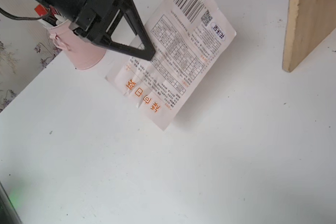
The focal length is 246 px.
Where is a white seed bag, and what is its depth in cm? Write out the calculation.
Pixel: (183, 63)
Endpoints: (135, 103), (214, 0)
Apparent size = √((214 − 135)² + (103 − 0)²) = 130 px
True size ≈ 16.7 cm
Depth = focal length × true size ÷ apparent size = 246 × 16.7 ÷ 130 = 31.6 cm
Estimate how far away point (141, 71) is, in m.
0.321
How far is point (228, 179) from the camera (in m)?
0.332
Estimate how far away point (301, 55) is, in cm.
37.0
